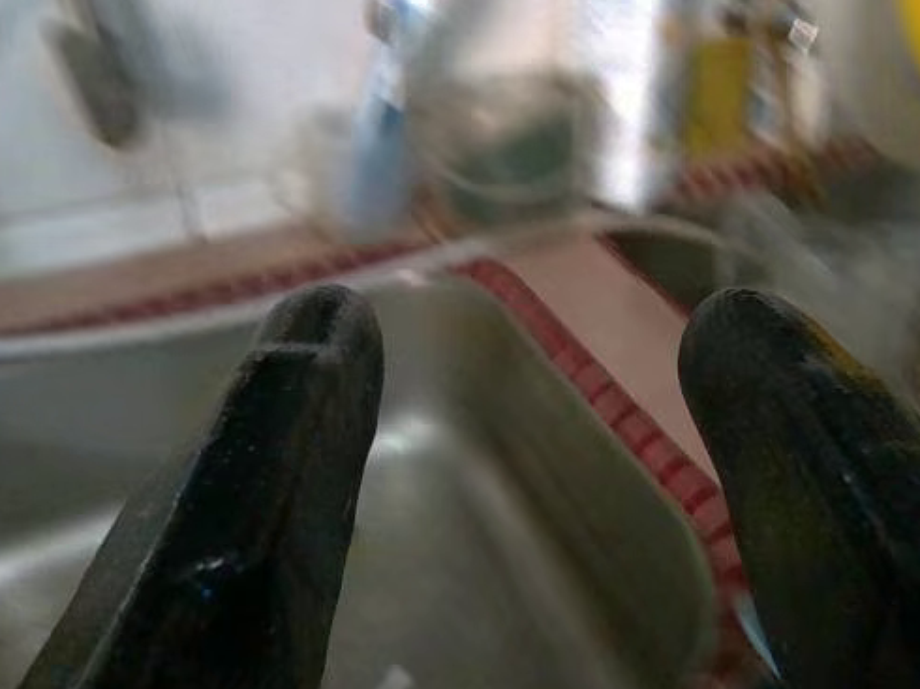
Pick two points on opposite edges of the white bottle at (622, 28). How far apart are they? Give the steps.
Real span ≈ 8.2 cm
Edges: (571, 28), (693, 28)
Apparent span = 693 - 571 = 122 px
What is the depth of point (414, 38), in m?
0.43
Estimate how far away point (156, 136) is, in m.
0.47
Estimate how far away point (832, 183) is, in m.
0.62
